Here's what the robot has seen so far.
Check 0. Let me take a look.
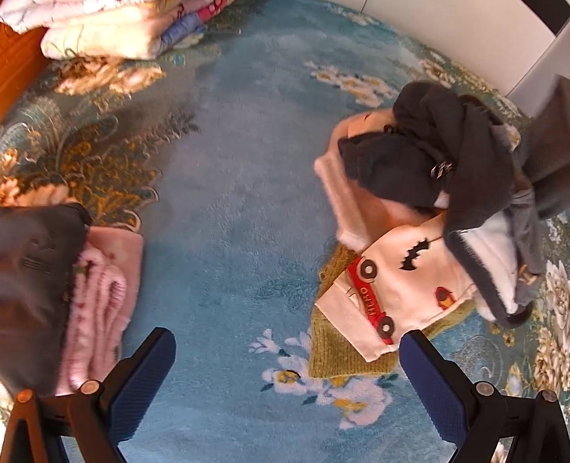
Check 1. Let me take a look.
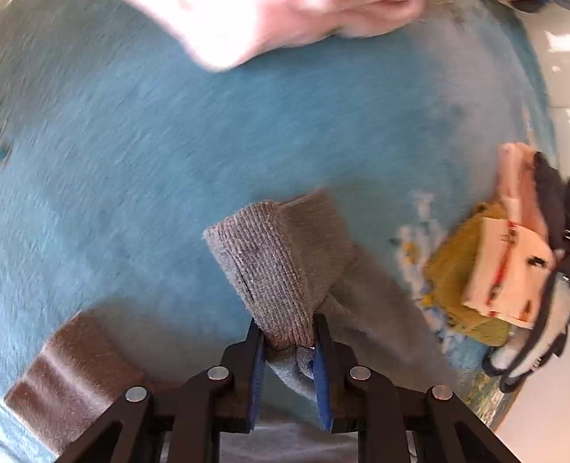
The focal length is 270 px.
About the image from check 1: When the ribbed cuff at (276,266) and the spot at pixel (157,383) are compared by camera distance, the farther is the spot at pixel (157,383).
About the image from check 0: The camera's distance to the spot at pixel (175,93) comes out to 0.41 meters.
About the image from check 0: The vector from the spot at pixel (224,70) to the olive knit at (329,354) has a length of 0.52 meters.
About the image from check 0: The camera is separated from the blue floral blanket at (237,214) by 0.34 meters.
